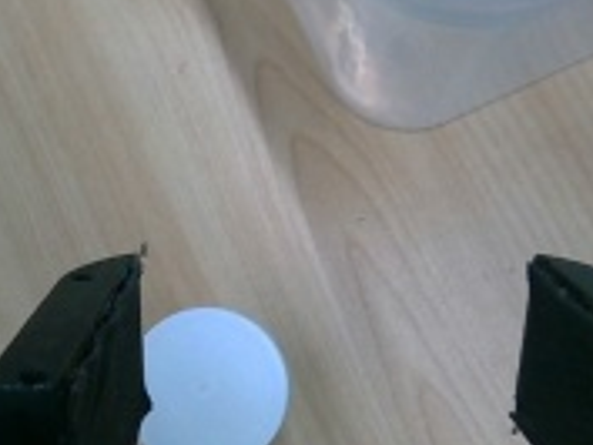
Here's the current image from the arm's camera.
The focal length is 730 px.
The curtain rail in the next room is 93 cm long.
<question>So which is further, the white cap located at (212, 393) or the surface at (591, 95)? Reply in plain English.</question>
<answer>My answer is the surface at (591, 95).</answer>
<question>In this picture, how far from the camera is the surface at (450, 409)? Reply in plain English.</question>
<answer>22.4 cm from the camera.</answer>
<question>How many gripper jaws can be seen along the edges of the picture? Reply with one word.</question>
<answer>Two</answer>
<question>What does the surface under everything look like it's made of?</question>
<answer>It looks like pale wood, or a wood-effect laminate, with visible grain.</answer>
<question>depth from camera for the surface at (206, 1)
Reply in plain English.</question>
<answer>The depth is 24.9 cm.</answer>
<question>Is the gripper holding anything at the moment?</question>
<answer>No, nothing between its jaws</answer>
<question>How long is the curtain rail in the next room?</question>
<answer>93 cm</answer>
